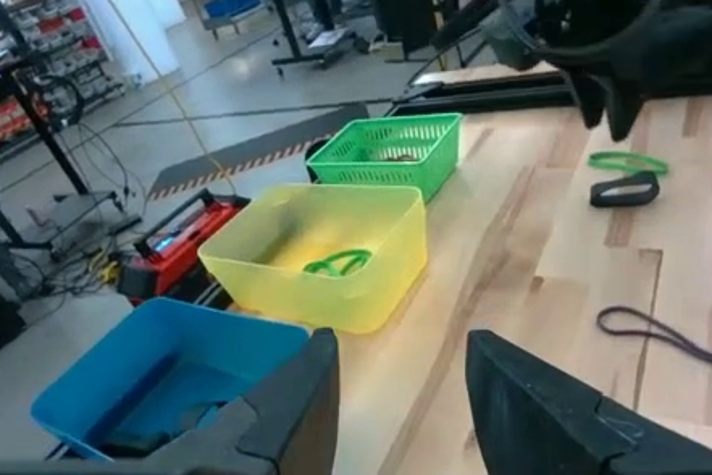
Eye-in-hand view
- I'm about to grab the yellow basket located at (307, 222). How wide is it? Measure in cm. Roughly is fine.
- 21cm
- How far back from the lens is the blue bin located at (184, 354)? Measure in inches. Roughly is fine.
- 18in
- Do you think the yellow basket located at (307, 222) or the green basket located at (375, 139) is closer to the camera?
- the yellow basket
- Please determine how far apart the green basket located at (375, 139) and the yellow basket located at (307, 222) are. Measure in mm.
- 168mm
